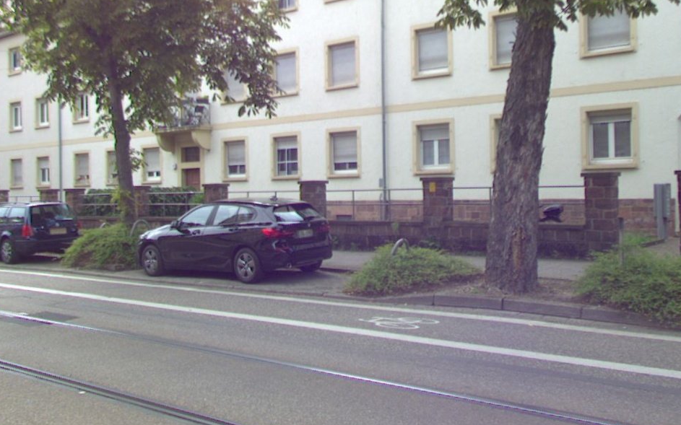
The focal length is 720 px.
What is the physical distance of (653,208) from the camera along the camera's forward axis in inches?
729

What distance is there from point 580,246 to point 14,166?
3418 cm

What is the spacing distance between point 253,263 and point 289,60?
1530cm

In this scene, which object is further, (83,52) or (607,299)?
(83,52)

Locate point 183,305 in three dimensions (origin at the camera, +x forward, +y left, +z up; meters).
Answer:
(10.83, 2.35, -1.35)

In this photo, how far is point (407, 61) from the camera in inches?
906

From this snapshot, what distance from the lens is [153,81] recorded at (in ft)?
54.4

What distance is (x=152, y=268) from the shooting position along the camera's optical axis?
14.2m

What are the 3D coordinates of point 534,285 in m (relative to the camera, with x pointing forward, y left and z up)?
(9.85, -2.63, -0.96)

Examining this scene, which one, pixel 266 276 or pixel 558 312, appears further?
pixel 266 276

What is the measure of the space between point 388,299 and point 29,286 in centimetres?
740

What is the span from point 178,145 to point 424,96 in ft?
40.3

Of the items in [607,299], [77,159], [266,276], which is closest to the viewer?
[607,299]

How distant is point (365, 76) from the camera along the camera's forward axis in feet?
79.0

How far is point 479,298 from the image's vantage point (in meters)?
10.1

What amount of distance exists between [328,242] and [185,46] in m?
5.42

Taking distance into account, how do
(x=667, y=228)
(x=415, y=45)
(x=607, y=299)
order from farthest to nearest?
1. (x=415, y=45)
2. (x=667, y=228)
3. (x=607, y=299)

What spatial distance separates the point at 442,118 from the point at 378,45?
11.5ft

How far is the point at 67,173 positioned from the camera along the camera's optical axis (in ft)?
117

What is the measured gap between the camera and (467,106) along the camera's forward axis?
21712 mm

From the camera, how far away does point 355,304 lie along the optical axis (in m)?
10.6

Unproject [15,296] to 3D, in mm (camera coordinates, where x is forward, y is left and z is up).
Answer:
(11990, 5379, -1343)

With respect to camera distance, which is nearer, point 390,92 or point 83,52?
point 83,52
